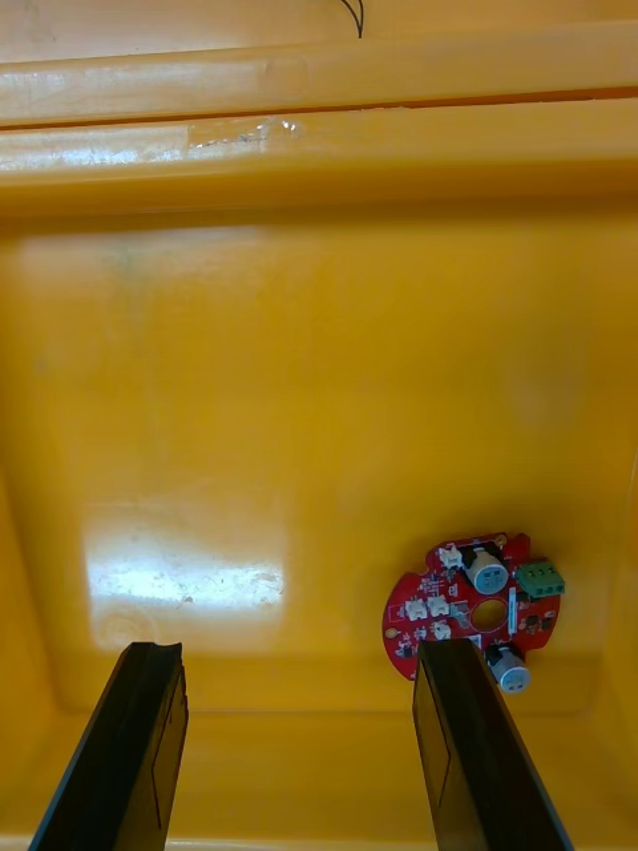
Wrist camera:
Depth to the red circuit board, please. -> 24.4 cm
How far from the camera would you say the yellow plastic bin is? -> 22.3 cm
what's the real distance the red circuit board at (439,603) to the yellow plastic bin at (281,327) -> 14.6 cm
